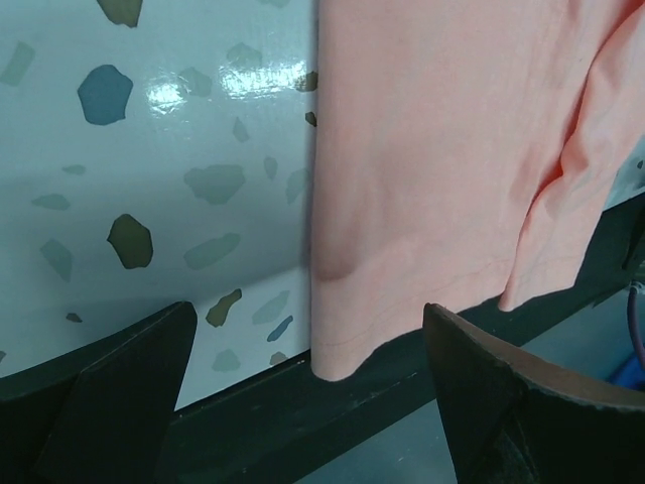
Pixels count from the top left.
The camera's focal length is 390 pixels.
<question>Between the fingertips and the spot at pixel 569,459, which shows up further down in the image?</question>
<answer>The spot at pixel 569,459 is further down in the image.</answer>
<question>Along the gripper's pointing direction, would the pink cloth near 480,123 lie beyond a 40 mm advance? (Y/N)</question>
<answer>Y</answer>
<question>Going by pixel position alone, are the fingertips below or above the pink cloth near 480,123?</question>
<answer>In the photo, the fingertips are below the pink cloth near 480,123.</answer>
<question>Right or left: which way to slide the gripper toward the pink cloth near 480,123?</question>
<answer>From what I can see, right.</answer>
